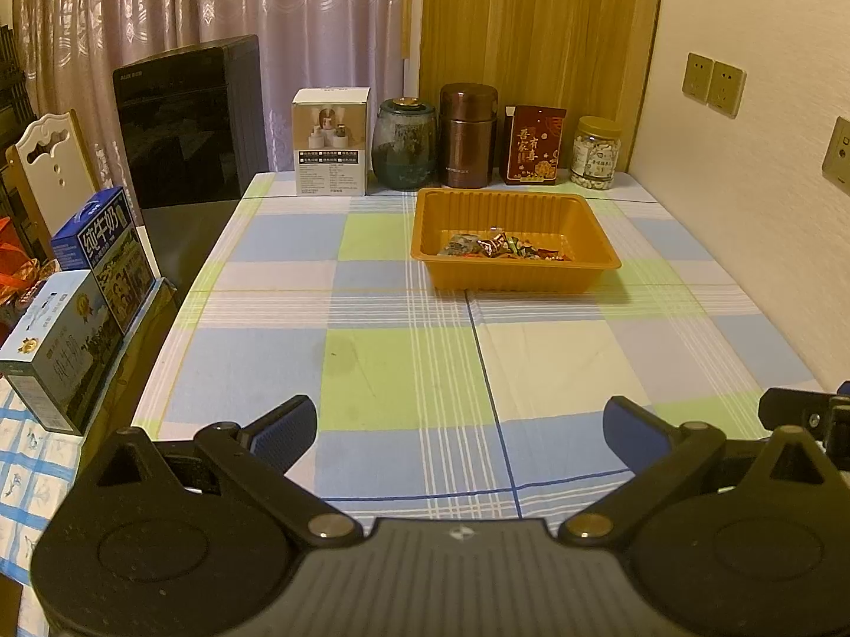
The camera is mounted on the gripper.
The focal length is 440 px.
Looking at the white box at pixel (329, 117) and the orange tray at pixel (552, 221), which would be longer if you measured them in real life?
Answer:
orange tray
The brown canister stays put; if you carried the white box at pixel (329, 117) there, would you move it right or left across the image?
Answer:
right
As the frame is displayed, does the orange tray at pixel (552, 221) sit down or up from the brown canister?
Answer:
down
When the brown canister is moved to the small jar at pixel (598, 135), does it go right or left in the photo?
Answer:
right
Relative to the orange tray at pixel (552, 221), which way is the white box at pixel (329, 117) in the photo: right or left?
Answer:
left
